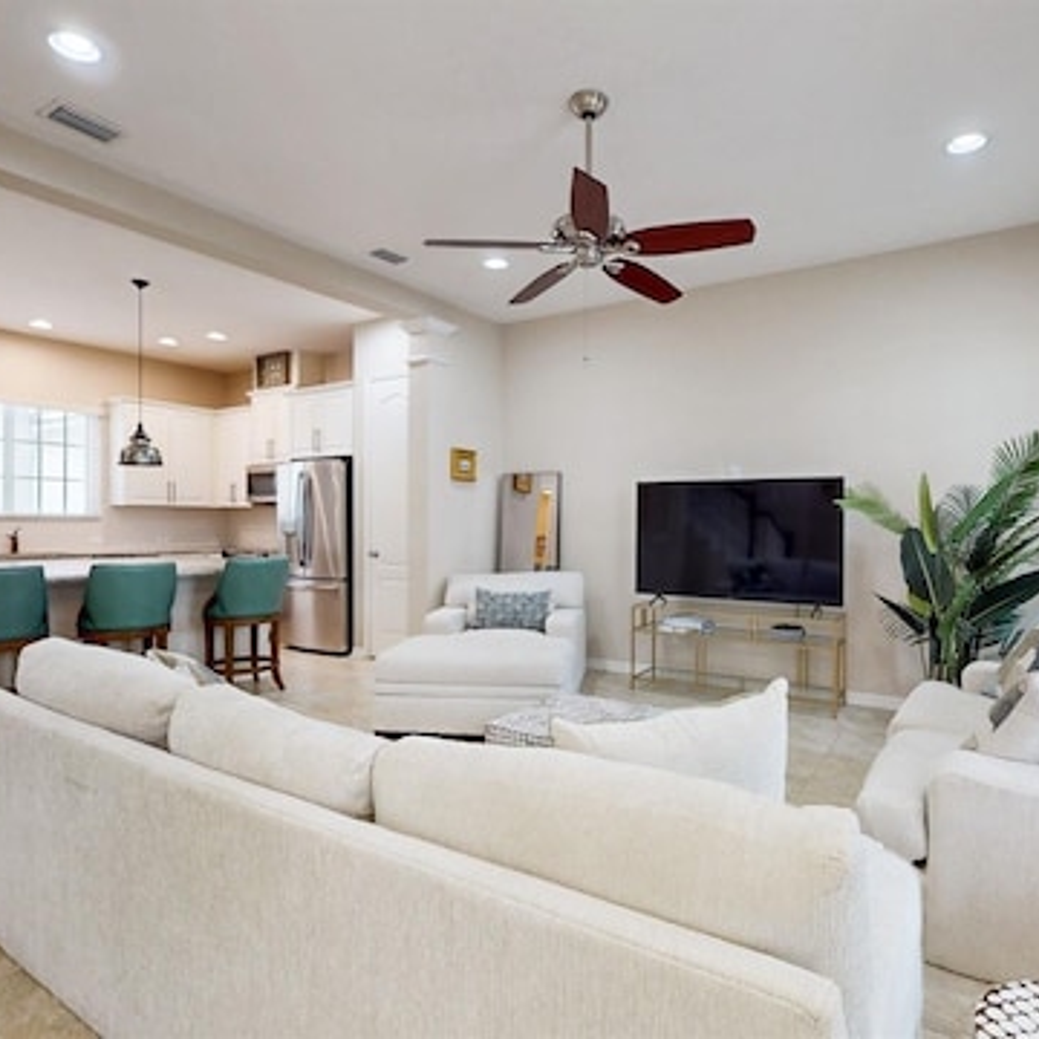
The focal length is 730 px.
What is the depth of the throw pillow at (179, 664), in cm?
218.2
